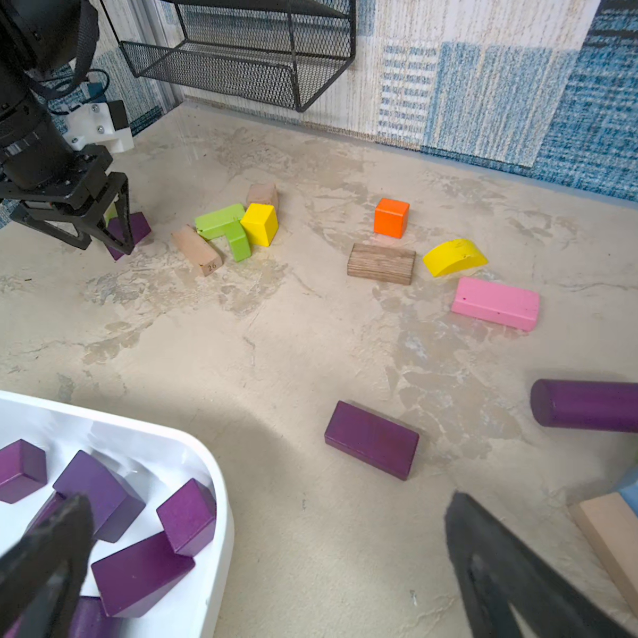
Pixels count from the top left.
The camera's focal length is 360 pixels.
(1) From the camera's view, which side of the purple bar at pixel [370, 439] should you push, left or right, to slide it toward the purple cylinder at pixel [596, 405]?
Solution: left
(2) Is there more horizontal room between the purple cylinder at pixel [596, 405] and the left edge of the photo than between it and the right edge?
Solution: yes
